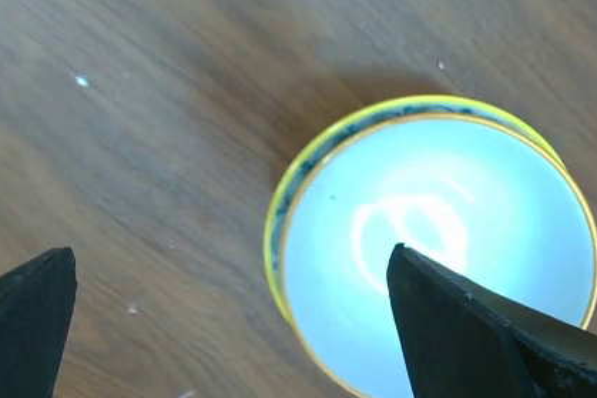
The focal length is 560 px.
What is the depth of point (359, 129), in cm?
20.6
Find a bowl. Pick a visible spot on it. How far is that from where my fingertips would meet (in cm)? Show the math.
Where the fingertips would meet: at (229, 257), depth ≈ 14.9 cm
Bowl: at (466, 187), depth ≈ 20.8 cm
Forward = object depth - fingertip depth = 20.8 - 14.9 = 5.9 cm
Right of the fingertips ≈ 8.8 cm
Down from the fingertips ≈ -1.9 cm
Distance = √(forward² + right² + down²) = √(5.9² + 8.8² + (-1.9)²) = 10.8 cm
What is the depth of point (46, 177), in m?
0.28
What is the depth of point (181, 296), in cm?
29.5
